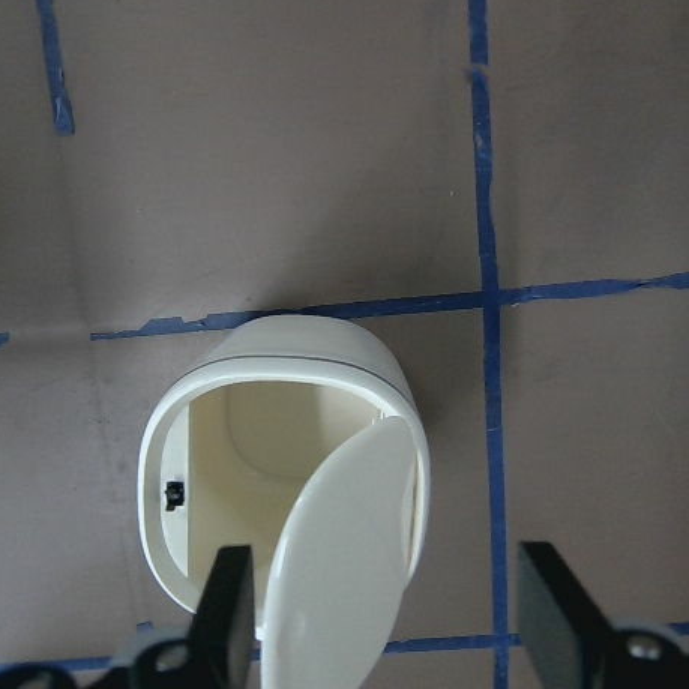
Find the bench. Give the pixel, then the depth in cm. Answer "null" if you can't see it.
null

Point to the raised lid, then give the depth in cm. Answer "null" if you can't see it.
(342, 556), 25.7 cm

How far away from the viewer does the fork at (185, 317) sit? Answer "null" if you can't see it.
null

